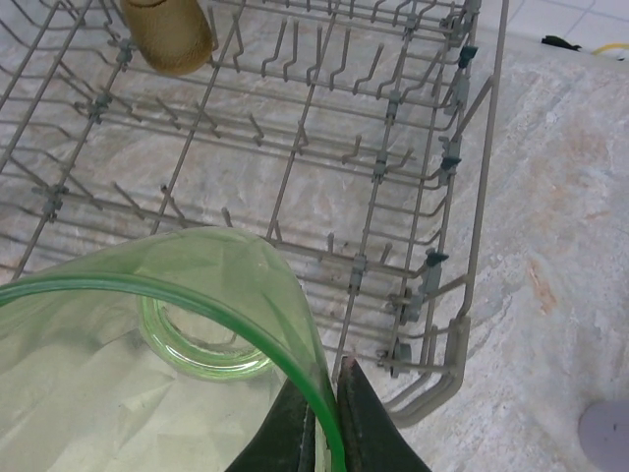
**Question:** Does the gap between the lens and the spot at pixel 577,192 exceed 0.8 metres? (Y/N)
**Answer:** N

